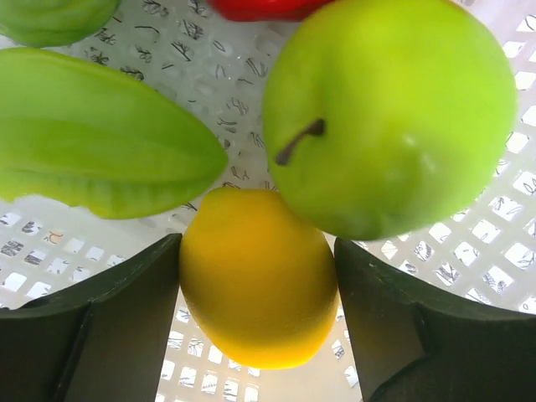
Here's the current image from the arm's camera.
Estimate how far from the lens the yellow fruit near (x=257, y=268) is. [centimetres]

roughly 12 cm

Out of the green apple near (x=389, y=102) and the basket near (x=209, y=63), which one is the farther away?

the basket

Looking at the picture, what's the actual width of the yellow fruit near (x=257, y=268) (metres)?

roughly 0.06 m

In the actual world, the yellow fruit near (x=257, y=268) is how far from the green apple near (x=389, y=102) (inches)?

roughly 3 in

